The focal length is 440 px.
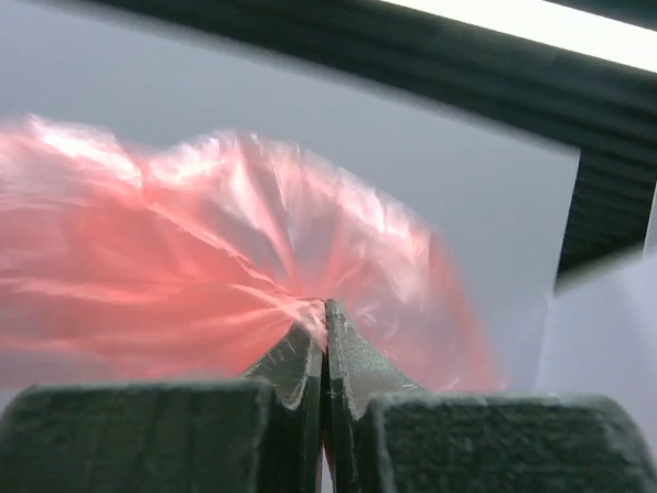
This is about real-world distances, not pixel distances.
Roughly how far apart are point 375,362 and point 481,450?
60 millimetres

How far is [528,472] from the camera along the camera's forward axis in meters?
0.03

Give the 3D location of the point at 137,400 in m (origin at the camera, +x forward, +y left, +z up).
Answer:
(0.033, 0.015, -0.012)

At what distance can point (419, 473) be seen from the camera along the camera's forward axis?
0.03 metres

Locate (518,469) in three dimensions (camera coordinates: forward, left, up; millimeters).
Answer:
(29, -13, -15)

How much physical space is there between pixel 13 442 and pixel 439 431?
0.03m

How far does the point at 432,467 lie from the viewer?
2.9cm

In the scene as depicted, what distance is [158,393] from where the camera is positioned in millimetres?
33

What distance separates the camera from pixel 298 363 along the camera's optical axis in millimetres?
88

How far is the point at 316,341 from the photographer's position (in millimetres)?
103

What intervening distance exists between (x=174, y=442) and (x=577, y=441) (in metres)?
0.03

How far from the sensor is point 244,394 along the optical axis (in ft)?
0.11

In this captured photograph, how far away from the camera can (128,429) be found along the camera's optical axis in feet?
0.10

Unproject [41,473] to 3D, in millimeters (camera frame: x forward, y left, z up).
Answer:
(29, 20, -16)

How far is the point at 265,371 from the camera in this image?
8.5 cm

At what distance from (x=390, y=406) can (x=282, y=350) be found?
0.222 ft
